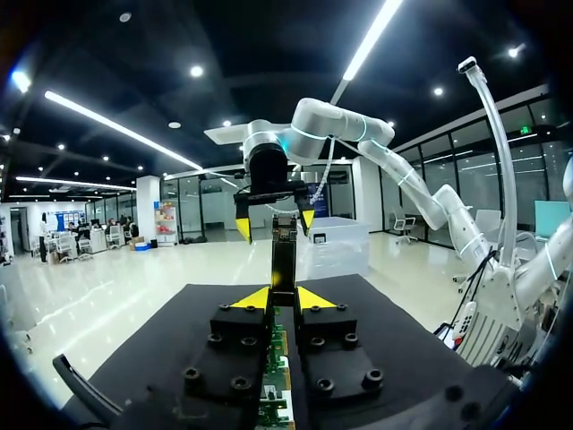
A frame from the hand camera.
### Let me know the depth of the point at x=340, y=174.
~5.68 m.

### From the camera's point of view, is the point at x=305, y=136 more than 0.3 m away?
Yes.

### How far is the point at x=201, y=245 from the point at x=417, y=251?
~5.76 m.

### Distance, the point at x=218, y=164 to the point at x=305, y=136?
~5.94 m.

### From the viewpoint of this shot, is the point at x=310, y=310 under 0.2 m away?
Yes.

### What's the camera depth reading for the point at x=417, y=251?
~3.38 m.

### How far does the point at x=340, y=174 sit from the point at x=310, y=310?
~6.01 m.

